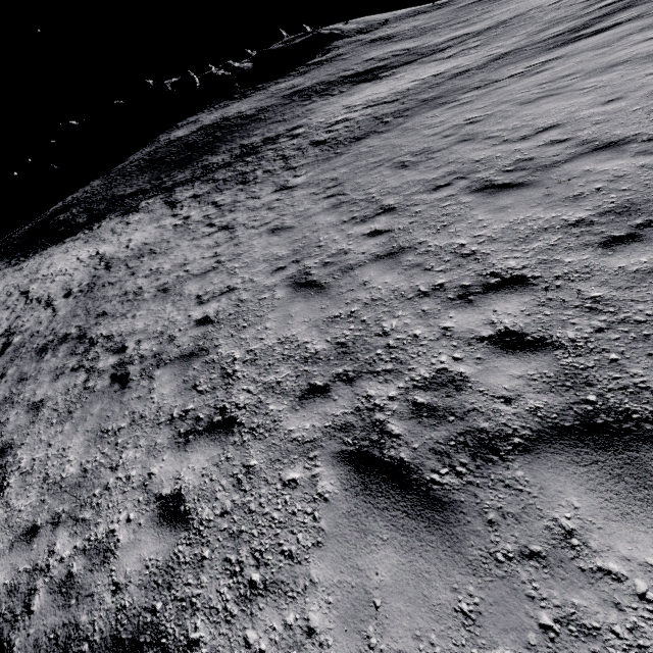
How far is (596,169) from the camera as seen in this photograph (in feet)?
17.4

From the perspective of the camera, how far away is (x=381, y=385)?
12.2ft

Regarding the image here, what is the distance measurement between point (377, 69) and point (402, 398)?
1504 inches

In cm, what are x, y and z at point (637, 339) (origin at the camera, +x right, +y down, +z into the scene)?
(280, 11, 294)

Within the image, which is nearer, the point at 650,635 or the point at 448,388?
the point at 650,635

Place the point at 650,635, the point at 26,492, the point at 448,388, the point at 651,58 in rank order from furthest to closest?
1. the point at 651,58
2. the point at 26,492
3. the point at 448,388
4. the point at 650,635

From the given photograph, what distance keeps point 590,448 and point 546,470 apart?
1.21ft

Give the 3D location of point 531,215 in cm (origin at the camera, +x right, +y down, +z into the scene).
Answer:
(317, -172, 507)

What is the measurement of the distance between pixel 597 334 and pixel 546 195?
328 cm

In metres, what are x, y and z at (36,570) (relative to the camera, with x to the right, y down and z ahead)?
(-3.29, 2.77, 3.70)

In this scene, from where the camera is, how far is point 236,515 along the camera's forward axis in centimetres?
322

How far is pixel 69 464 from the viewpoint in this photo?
196 inches

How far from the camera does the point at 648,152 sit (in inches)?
201

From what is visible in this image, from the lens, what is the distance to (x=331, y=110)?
80.7 feet

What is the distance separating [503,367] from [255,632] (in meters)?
3.08

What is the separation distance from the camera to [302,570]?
2617mm

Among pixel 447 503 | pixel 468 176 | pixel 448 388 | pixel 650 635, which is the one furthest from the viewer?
pixel 468 176

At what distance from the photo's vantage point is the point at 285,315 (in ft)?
19.0

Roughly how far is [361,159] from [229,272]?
23.7 ft

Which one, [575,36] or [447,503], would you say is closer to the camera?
[447,503]

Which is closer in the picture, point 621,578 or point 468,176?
point 621,578

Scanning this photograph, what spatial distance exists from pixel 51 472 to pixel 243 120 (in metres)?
37.7

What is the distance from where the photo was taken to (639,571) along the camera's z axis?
1902mm
